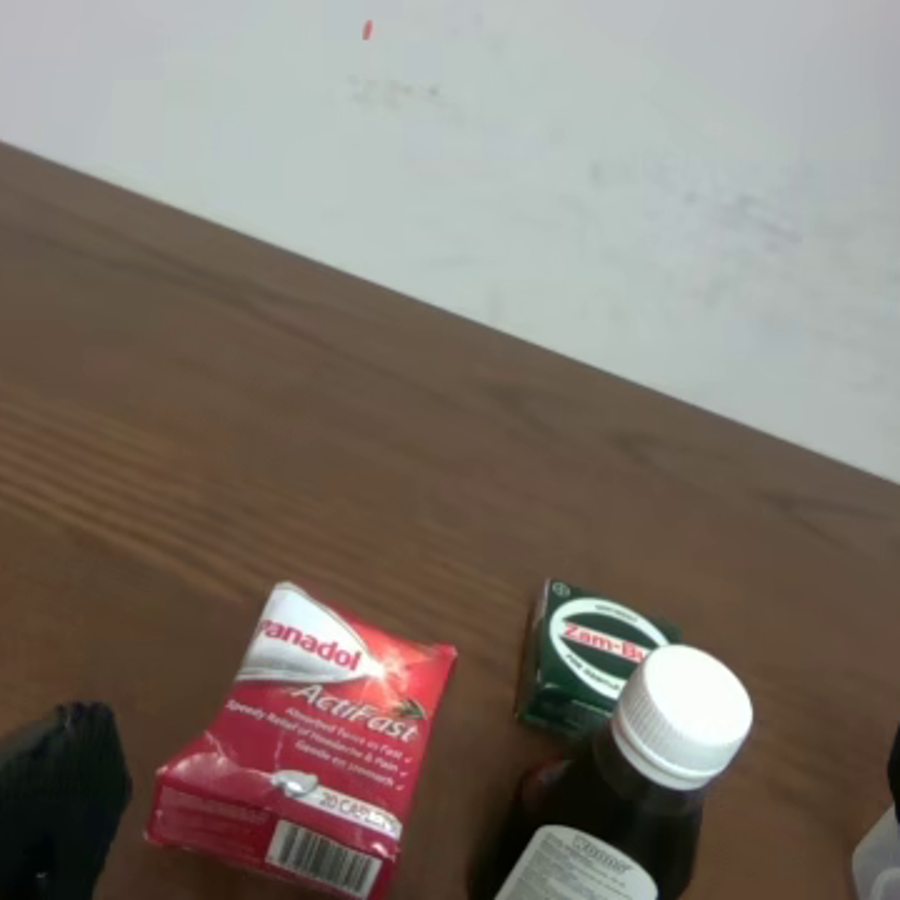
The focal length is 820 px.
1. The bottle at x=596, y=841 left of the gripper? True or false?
false
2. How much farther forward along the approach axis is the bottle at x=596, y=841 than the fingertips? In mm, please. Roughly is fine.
71 millimetres
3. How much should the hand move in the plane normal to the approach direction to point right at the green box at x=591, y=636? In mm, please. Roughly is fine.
43 millimetres right and 143 millimetres down
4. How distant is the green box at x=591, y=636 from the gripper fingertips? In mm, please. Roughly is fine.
247 millimetres
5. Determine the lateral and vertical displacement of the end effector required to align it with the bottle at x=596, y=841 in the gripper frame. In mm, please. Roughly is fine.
28 millimetres right and 108 millimetres down
